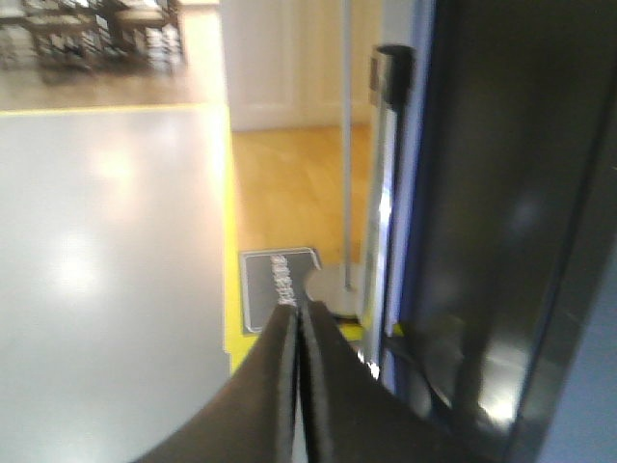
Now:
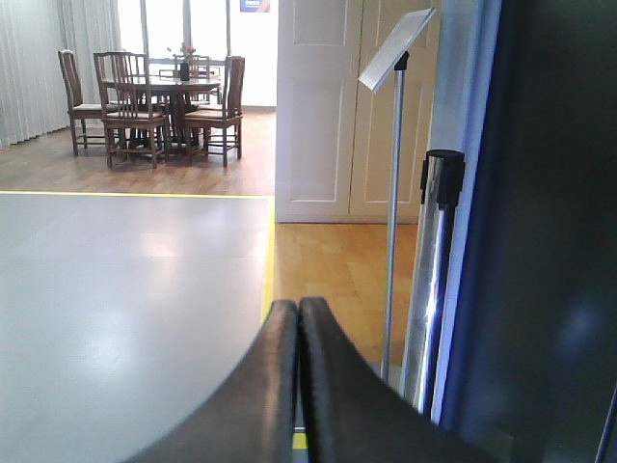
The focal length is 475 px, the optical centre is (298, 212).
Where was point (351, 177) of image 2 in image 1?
[304, 79]
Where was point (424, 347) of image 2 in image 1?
[381, 247]
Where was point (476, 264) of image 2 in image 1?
[429, 163]
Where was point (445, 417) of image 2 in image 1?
[404, 307]
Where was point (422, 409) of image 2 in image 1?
[381, 304]
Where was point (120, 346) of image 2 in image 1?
[82, 269]
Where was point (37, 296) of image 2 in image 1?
out of view
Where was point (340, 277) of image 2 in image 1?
[299, 183]
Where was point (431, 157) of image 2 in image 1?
[381, 55]
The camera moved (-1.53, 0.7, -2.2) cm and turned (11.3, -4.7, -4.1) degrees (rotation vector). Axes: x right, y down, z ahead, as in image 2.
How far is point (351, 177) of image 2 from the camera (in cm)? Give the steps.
In image 1: (304, 79)
Lens distortion: small
Without the rotation = (304, 79) rotated by (-11.3, 4.7, 4.1) degrees = (348, 178)
Parallax in x = 348 − 351 = -3 px, too small to triangulate
Depth by eye ≈ 274.2 cm
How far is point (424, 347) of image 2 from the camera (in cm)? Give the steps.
In image 1: (381, 247)
Lens distortion: small
Without the rotation = (381, 247) rotated by (-11.3, 4.7, 4.1) degrees = (419, 353)
Parallax in y = 353 − 347 = 6 px, too small to triangulate
Depth by eye ≈ 96.7 cm
